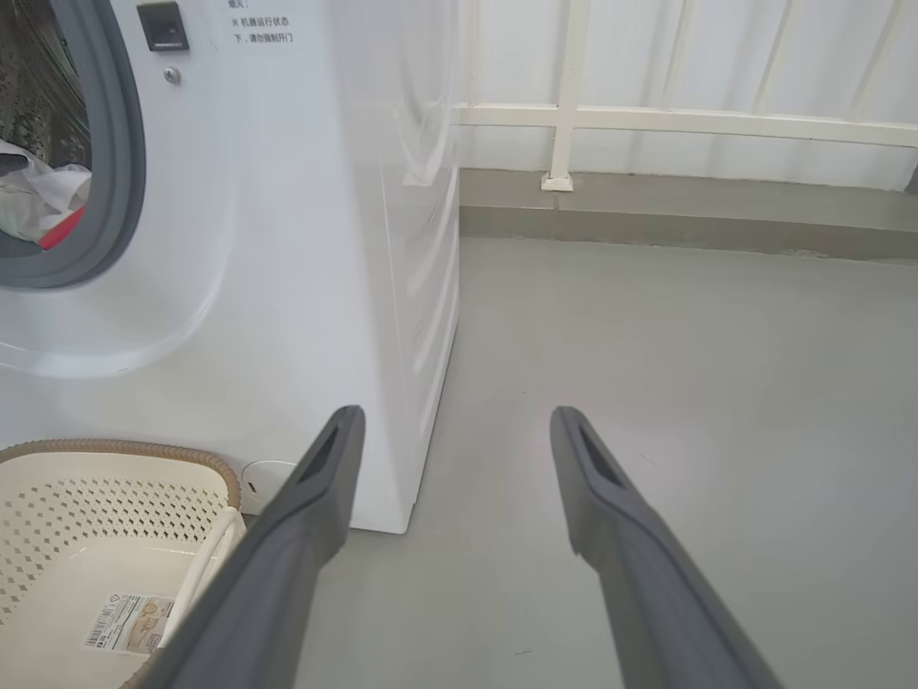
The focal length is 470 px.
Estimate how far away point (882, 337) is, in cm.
68.9
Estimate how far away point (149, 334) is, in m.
0.357
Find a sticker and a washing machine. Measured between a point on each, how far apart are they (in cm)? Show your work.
Sticker: pixel (130, 623), depth ≈ 42.7 cm
Washing machine: pixel (236, 304), depth ≈ 30.4 cm
Offset across the image ≈ 33.2 cm
Depth offset = 42.7 − 30.4 = 12.3 cm
Straight-line distance = √(offset across the image² + depth offset²) = √(33.2² + 12.3²) = 35.4 cm
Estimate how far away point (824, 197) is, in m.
0.966
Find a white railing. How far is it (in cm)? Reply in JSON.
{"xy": [568, 116], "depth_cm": 93.3}
